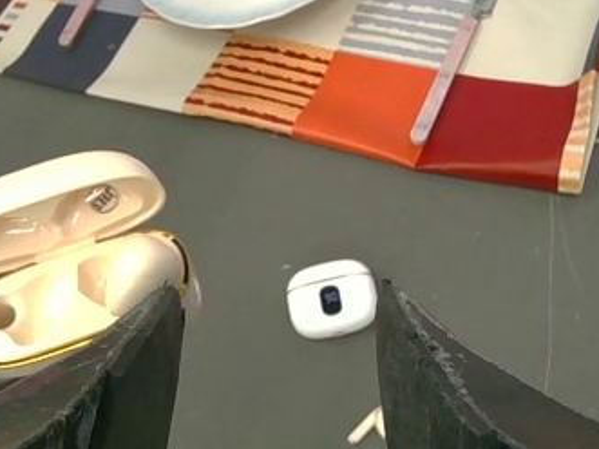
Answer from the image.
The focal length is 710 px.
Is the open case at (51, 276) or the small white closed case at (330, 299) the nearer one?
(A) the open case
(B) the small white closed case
(A) the open case
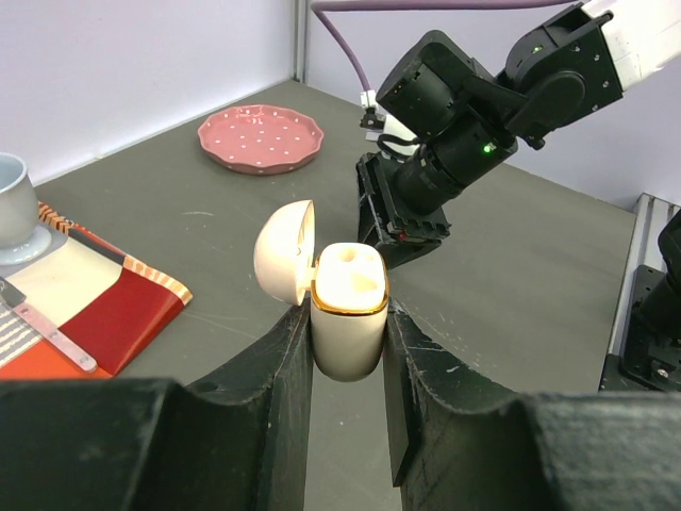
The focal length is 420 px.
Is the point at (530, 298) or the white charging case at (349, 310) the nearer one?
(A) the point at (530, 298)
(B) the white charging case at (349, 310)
(B) the white charging case at (349, 310)
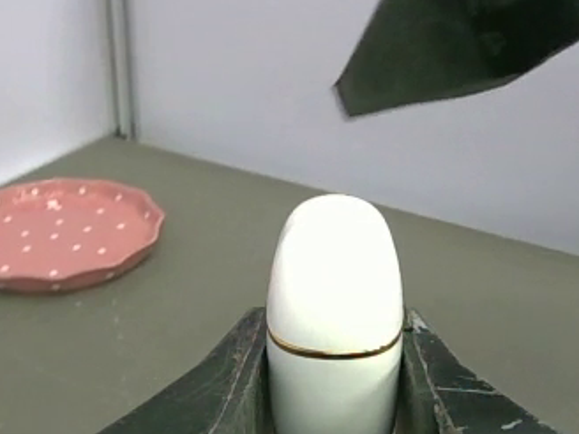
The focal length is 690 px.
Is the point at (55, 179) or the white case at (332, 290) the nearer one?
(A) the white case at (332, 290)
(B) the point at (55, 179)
(A) the white case at (332, 290)
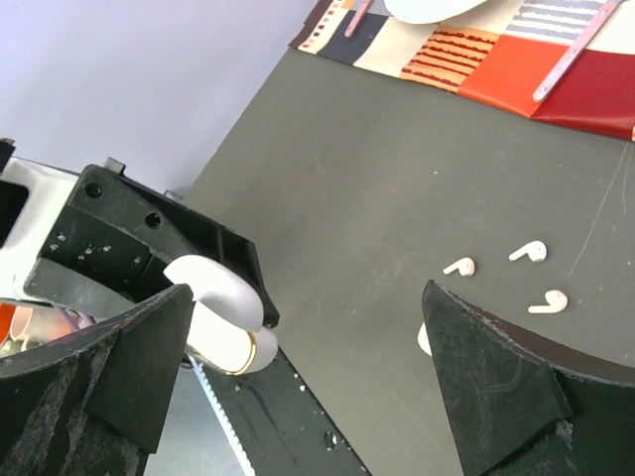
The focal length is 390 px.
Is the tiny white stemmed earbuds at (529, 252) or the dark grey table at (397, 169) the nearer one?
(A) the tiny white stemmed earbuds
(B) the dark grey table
(A) the tiny white stemmed earbuds
